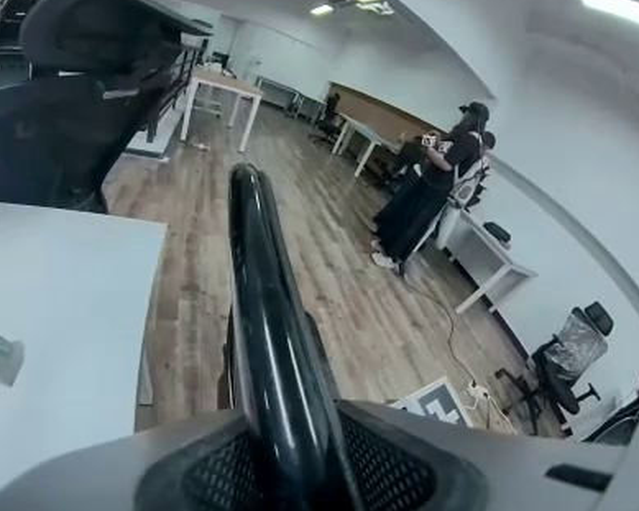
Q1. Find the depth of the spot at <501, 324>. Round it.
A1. I'd say 257 centimetres.

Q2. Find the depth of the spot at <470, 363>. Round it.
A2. I'd say 175 centimetres.

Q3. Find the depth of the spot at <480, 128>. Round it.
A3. I'd say 164 centimetres.

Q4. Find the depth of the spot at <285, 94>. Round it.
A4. I'd say 576 centimetres.

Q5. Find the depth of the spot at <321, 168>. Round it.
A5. I'd say 370 centimetres.

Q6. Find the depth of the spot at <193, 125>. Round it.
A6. I'd say 295 centimetres.

